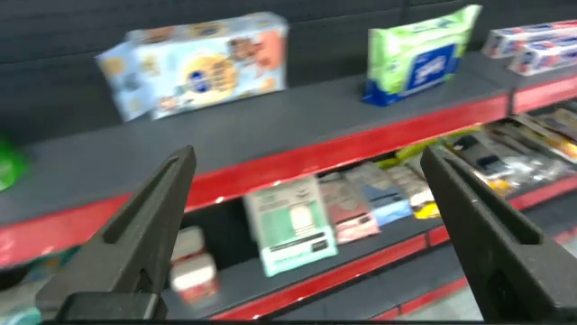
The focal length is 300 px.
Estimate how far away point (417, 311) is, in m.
1.122
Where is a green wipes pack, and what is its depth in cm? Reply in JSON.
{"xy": [416, 50], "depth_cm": 40.9}
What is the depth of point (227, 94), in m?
0.461
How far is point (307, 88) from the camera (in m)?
0.515
